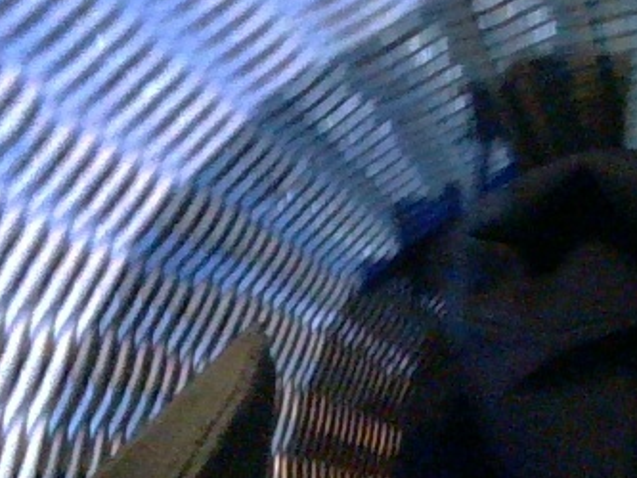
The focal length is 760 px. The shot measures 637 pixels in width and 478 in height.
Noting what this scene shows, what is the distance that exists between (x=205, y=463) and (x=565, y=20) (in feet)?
0.778

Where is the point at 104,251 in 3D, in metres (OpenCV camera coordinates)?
(-0.073, 0.004, 0.277)

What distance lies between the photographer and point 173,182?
0.927ft

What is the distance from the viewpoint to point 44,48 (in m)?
0.228

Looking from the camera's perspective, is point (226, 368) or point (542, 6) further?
point (542, 6)

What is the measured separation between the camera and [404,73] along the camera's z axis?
29.1 centimetres

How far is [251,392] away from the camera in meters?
0.093

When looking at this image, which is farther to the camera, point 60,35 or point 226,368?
point 60,35

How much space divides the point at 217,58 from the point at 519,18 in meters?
0.112

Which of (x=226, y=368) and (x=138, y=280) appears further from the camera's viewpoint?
(x=138, y=280)

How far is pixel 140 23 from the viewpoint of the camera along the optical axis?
0.785 feet

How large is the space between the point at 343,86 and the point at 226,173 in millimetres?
55

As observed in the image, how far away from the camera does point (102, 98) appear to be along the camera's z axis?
0.815 feet

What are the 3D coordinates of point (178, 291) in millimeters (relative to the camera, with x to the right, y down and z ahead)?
(-52, 19, 303)

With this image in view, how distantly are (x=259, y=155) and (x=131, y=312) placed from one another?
0.074 metres

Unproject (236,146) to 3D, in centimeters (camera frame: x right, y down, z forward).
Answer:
(-3.0, -3.5, 28.8)

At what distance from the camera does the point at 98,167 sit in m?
0.262

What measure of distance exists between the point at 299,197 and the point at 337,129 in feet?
0.111

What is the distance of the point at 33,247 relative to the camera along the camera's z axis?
259mm

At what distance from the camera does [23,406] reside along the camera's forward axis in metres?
0.266

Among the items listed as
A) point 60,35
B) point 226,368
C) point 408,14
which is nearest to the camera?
point 226,368

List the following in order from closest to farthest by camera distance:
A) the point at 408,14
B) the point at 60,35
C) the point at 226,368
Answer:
the point at 226,368, the point at 60,35, the point at 408,14
